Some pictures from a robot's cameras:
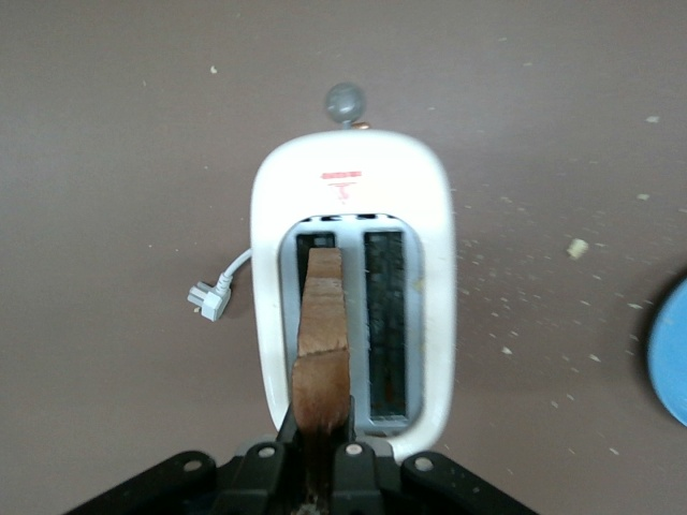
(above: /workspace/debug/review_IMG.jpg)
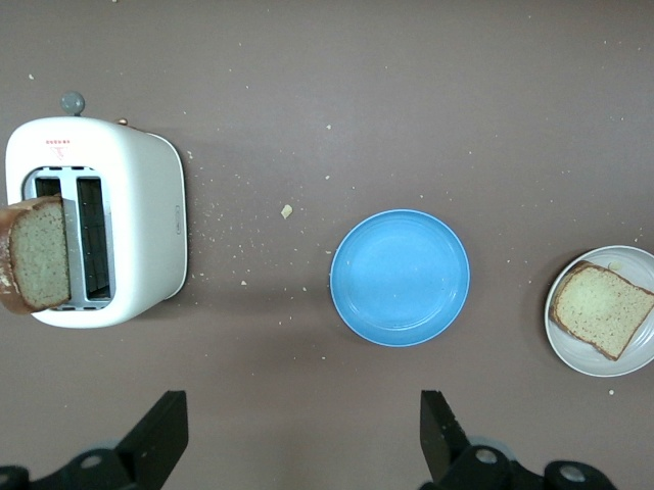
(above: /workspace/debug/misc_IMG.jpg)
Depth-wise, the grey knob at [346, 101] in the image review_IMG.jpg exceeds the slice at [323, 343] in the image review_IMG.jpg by 10.9 centimetres.
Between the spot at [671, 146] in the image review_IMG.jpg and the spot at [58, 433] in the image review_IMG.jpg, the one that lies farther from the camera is the spot at [58, 433] in the image review_IMG.jpg.
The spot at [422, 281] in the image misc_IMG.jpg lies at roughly 58.0 centimetres from the camera.
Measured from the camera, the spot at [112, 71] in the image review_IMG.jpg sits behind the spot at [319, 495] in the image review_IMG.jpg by 27.2 centimetres.
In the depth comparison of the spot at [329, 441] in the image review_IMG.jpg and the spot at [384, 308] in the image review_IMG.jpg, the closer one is the spot at [329, 441] in the image review_IMG.jpg.
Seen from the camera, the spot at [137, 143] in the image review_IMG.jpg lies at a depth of 41.2 centimetres.
